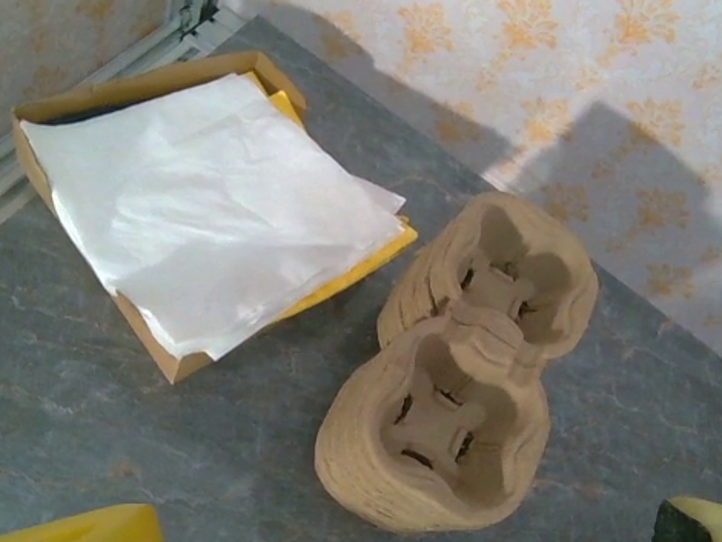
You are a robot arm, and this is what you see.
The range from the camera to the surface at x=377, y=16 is 57.9 cm.
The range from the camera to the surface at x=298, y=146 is 49.9 cm.
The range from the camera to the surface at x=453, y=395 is 37.6 cm.
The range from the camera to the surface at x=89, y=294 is 43.7 cm.
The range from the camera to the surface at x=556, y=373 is 55.8 cm.
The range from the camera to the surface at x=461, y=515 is 30.7 cm.
